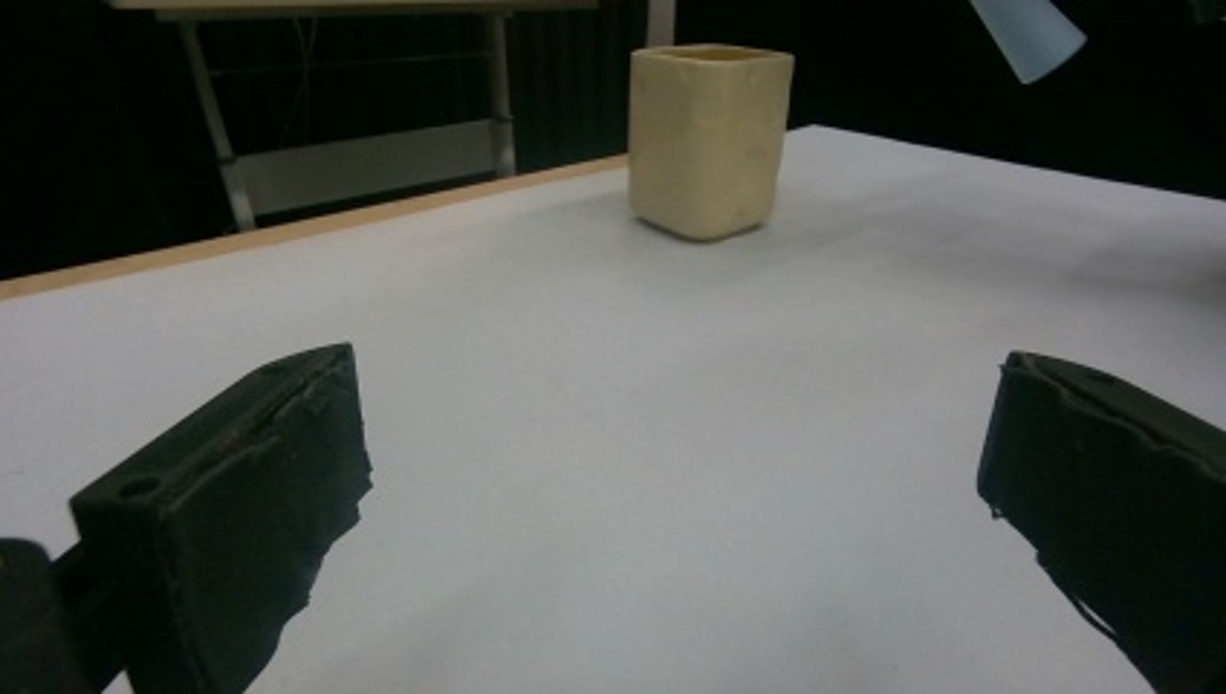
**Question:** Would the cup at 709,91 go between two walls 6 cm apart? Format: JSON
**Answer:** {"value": false}

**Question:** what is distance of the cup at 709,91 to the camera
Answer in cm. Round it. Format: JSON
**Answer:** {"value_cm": 36}

